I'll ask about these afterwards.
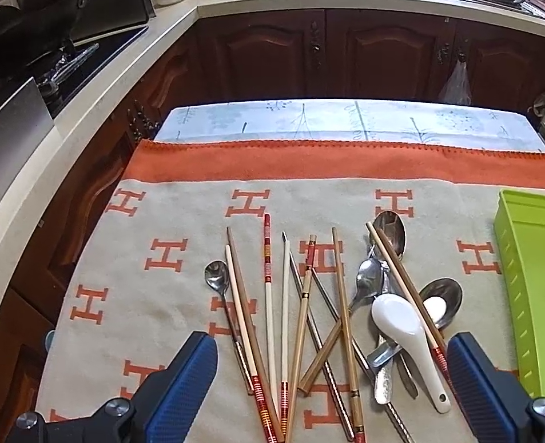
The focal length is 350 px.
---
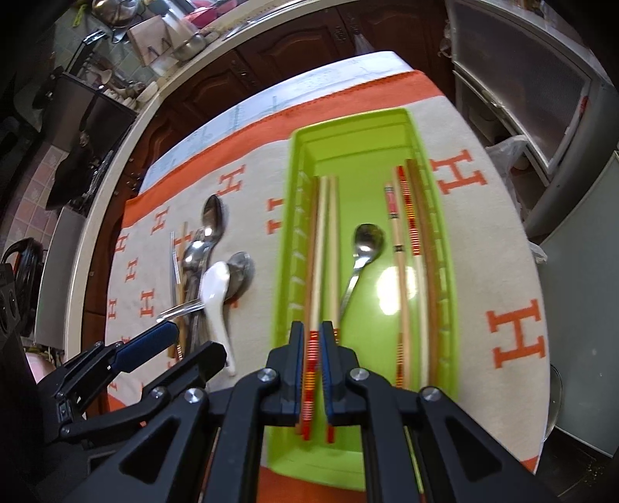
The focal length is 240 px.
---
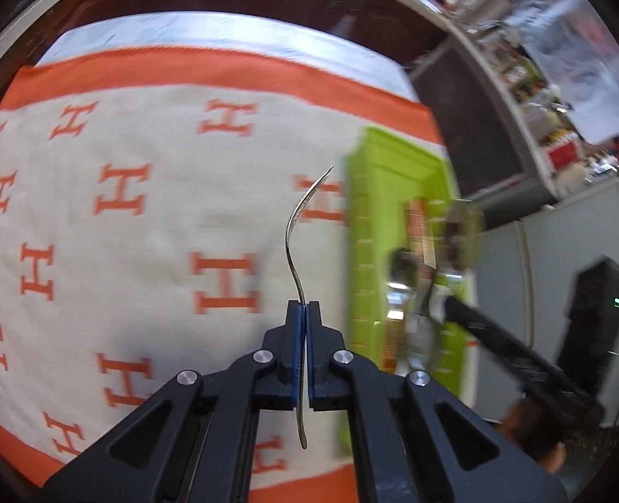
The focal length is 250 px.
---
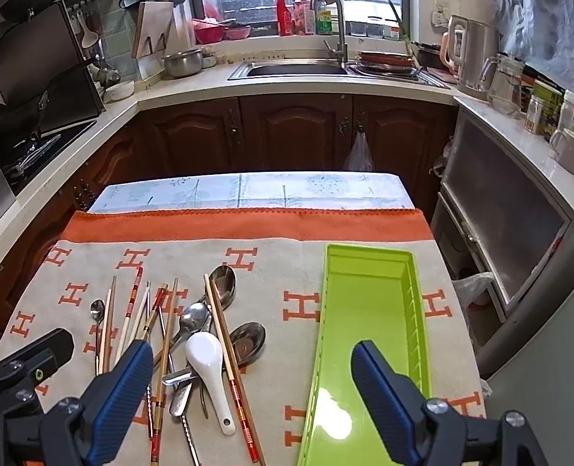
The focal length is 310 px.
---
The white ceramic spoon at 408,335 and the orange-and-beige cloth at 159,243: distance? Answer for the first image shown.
28.0 cm or so.
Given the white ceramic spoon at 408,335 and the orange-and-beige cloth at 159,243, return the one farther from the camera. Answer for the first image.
The farther one is the orange-and-beige cloth.
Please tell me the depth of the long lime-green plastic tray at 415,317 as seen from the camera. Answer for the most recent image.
Looks like 30.8 cm.
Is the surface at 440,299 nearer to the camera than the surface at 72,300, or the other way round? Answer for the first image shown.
The surface at 440,299 sits closer.
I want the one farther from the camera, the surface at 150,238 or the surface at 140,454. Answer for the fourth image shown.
The surface at 150,238, it's more distant.
